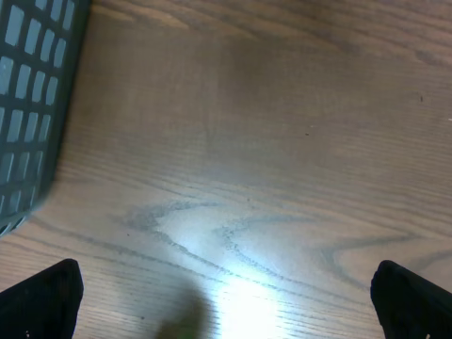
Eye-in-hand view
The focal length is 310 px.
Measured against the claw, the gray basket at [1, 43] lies left.
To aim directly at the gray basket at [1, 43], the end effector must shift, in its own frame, up.
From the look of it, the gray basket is 210 mm from the camera.
